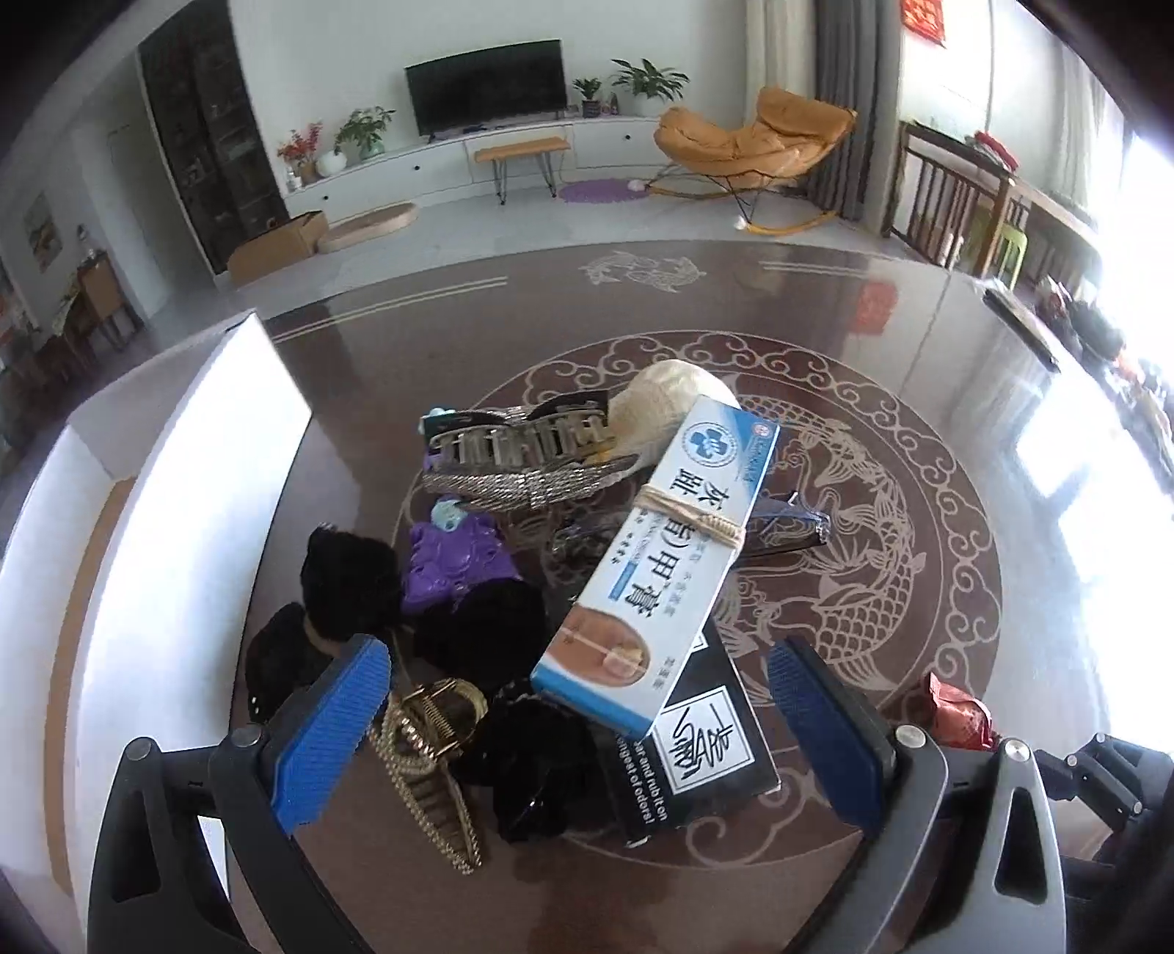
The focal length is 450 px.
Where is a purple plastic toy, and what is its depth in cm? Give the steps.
Pixel: (450, 561)
Edges: (407, 571), (500, 541)
Size in pixels = √((500 − 407)² + (571 − 541)²) = 98 px
Real size ≈ 4.7 cm
Depth = focal length × real size / size in pixels = 450 × 4.7 / 98 = 21.6 cm
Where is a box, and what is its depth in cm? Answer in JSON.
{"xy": [287, 243], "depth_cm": 193.1}
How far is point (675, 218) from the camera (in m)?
1.69
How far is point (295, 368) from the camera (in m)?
0.36
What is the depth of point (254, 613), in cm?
22.0
